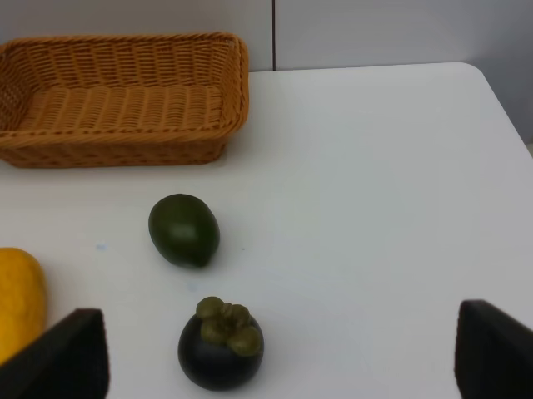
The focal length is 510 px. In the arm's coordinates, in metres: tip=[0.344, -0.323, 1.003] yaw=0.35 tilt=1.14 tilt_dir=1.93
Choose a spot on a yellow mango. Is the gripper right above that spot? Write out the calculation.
Yellow mango: at (22, 284)
Spot straight below the gripper: below the image
Gap right in the image ~ -0.187 m
Gap up in the image ~ 0.164 m
Image right, in the arm's axes = (cos(yaw), sin(yaw)) = (cos(0.35), sin(0.35)) = (0.939, 0.343)
Image up, in the arm's axes = (-sin(yaw), cos(yaw)) = (-0.343, 0.939)
Move = gap right * image right + gap up * image up = -0.187 * (0.939, 0.343) + 0.164 * (-0.343, 0.939) = (-0.232, 0.090) m
Target = tip + move = (0.344, -0.323) + (-0.232, 0.090) = (0.112, -0.233) m
Distance to move = sqrt((-0.232)**2 + 0.090**2) = 0.249 m
Lined up (within 0.02 m)? 0.249 >= 0.02, so no
